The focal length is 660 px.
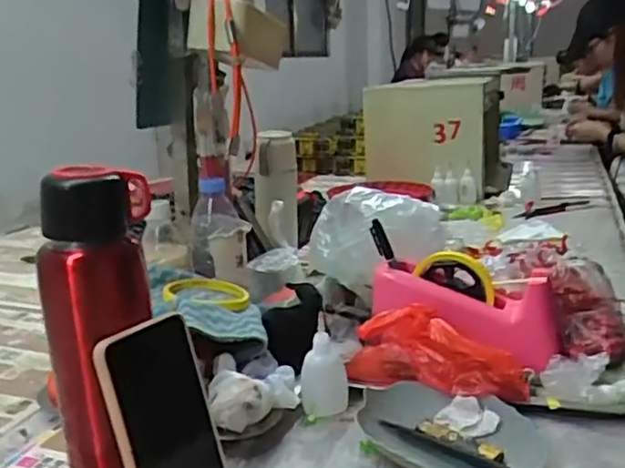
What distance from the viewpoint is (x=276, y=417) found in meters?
0.599

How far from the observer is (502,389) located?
0.596 meters

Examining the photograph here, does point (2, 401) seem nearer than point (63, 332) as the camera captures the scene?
No

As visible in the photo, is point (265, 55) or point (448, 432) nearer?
point (448, 432)

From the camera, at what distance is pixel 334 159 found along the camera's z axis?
1915 millimetres

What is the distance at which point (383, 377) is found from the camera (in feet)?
2.102

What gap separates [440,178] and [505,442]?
0.938 m

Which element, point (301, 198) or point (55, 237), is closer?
point (55, 237)

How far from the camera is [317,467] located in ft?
1.817

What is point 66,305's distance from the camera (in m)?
0.468

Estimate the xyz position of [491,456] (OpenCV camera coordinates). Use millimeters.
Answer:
(146, 182, 536)

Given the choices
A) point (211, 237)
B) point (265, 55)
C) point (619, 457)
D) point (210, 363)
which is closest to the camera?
point (619, 457)

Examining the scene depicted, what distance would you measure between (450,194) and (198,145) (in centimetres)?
73.6

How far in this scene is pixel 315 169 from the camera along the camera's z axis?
6.332 ft

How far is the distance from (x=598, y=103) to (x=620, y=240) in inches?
68.16

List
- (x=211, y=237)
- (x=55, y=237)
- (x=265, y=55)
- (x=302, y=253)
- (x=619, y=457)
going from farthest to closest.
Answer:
(x=302, y=253)
(x=265, y=55)
(x=211, y=237)
(x=619, y=457)
(x=55, y=237)

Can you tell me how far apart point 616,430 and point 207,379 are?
1.213ft

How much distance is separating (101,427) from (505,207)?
41.16 inches

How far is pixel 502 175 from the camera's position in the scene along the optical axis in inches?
69.05

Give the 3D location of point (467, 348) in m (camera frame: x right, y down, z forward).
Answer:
(0.143, 0.105, 0.606)

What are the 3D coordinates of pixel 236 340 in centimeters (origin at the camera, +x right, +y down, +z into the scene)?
(-7.1, 10.0, 61.6)

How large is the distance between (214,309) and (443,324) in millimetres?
224

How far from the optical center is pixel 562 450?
1.792 ft
